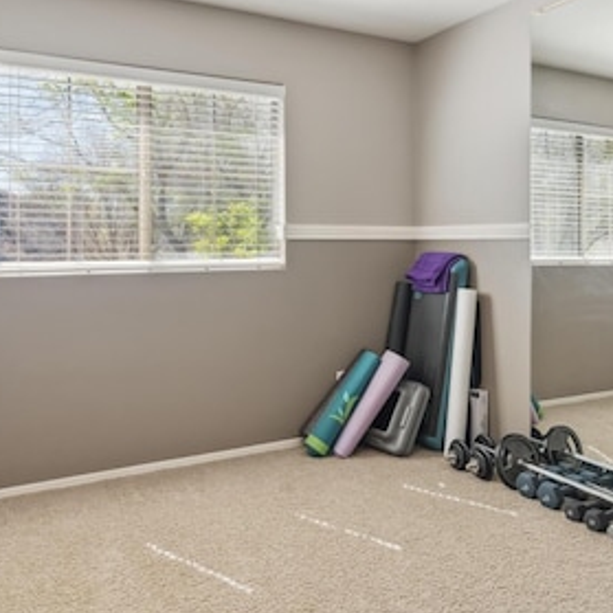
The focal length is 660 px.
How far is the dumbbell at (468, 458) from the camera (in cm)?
354.5
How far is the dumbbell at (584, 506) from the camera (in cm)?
291.9
